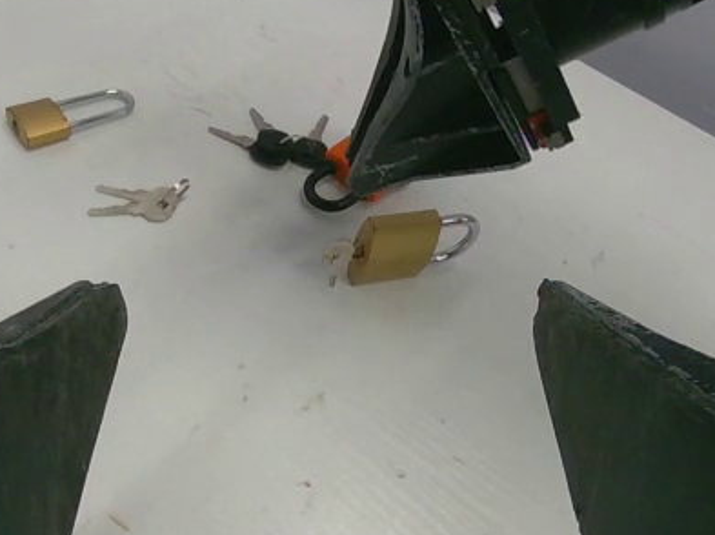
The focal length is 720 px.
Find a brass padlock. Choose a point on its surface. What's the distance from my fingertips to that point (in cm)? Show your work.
Where the fingertips would meet: at (323, 299), depth ≈ 14.9 cm
Brass padlock: at (40, 124), depth ≈ 40.3 cm
Ahead = object depth - fingertip depth = 40.3 - 14.9 = 25.4 cm
Right of the fingertips ≈ -16.0 cm
Down from the fingertips ≈ -6.8 cm
Distance = sqrt(ahead^2 + right^2 + down^2) = sqrt(25.4^2 + (-16.0)^2 + (-6.8)^2) = 30.8 cm
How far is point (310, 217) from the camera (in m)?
0.411
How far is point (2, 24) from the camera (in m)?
0.475
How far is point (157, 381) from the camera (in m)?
0.324
